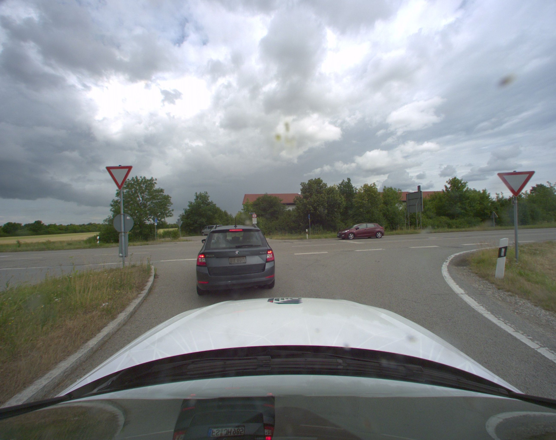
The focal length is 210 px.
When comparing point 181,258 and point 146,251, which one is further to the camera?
point 146,251

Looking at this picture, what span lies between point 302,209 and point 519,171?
2551cm

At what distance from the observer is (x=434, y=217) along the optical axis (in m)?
33.4

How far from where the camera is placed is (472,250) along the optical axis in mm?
9081

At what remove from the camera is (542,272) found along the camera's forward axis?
5355mm

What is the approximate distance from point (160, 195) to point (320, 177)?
2308 centimetres

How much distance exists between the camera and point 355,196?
32762 millimetres

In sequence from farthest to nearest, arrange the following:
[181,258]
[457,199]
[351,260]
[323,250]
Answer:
[457,199], [323,250], [181,258], [351,260]

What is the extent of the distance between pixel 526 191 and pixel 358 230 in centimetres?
4896

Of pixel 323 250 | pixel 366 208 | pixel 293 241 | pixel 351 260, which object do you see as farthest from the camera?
pixel 366 208

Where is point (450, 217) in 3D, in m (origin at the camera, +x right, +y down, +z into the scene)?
(28.78, -0.29, 35.50)

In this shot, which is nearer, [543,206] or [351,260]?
[351,260]

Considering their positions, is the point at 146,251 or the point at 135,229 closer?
the point at 146,251

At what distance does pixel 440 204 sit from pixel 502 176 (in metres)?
35.2

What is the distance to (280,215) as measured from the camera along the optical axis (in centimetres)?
3640

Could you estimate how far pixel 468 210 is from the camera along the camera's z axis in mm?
33600

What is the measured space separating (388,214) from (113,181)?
1275 inches

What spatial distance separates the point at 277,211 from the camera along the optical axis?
119 feet

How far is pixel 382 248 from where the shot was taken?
1047 cm

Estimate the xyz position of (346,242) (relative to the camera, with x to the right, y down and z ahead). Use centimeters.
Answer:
(485, 171, 1552)

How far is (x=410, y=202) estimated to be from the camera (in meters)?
26.0

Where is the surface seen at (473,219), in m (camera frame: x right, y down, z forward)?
(29.60, 0.06, 32.15)

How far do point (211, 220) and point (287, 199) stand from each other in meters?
18.3
